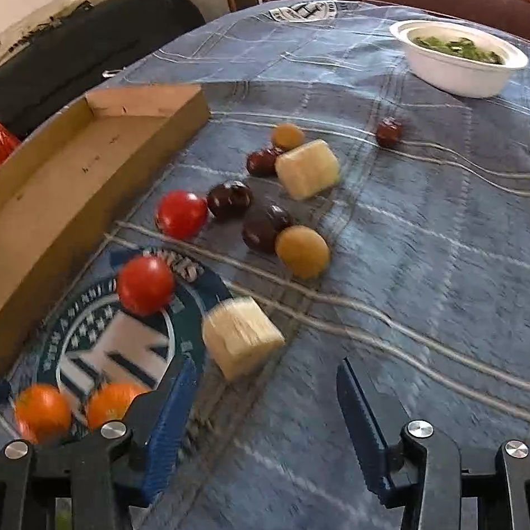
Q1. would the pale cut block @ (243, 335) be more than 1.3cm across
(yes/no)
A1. Yes.

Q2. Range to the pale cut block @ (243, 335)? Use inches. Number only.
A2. 5.7

